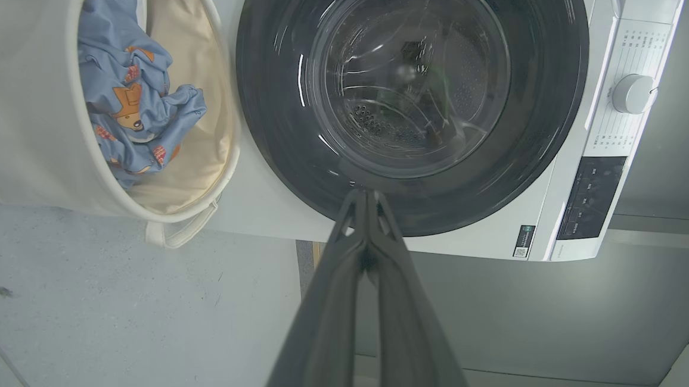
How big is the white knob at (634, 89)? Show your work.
Actual size: about 5.5 cm
Opposite edges: (631, 113), (637, 74)
Apparent size = sqrt((637 - 631)^2 + (113 - 74)^2) = 39 px
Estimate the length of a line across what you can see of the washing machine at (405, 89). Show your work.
Actual size: about 62.9 cm
Opposite edges: (236, 73), (648, 113)
Apparent size = sqrt((648 - 236)^2 + (113 - 73)^2) = 414 px
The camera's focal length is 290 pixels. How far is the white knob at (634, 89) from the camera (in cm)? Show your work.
Distance = focal length * actual size / apparent size = 290 * 5.5 / 39 = 40.9 cm
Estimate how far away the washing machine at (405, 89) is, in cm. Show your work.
Distance = focal length * actual size / apparent size = 290 * 62.9 / 414 = 44.1 cm
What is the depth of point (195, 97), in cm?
35.8
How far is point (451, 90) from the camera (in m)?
0.470
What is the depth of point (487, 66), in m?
0.439
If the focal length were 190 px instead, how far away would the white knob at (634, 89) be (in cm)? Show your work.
Distance = focal length * actual size / apparent size = 190 * 5.5 / 39 = 26.8 cm
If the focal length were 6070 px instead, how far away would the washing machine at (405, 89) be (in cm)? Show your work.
Distance = focal length * actual size / apparent size = 6070 * 62.9 / 414 = 922.2 cm
